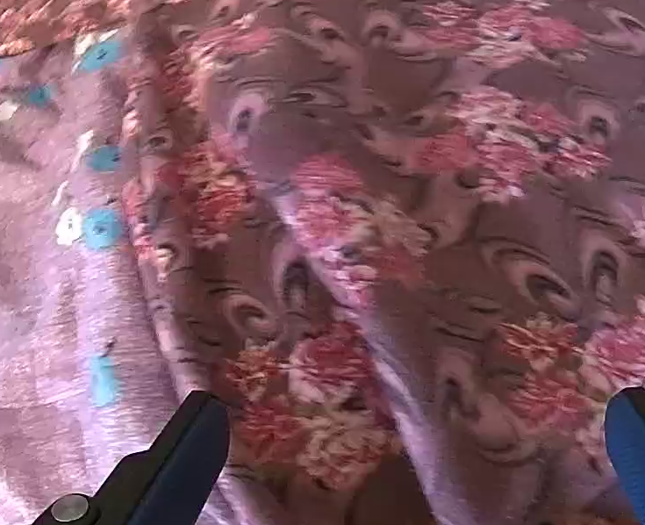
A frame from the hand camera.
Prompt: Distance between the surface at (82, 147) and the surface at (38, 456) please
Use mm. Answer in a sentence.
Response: A string stretched from the surface at (82, 147) to the surface at (38, 456) would measure 137 millimeters.

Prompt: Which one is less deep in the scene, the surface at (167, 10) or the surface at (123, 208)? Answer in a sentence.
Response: Of the surface at (167, 10) and the surface at (123, 208), the lower depth value goes to the surface at (123, 208).

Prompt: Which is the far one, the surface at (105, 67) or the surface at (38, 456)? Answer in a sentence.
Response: Between the surface at (105, 67) and the surface at (38, 456), the object deeper in the scene is the surface at (105, 67).

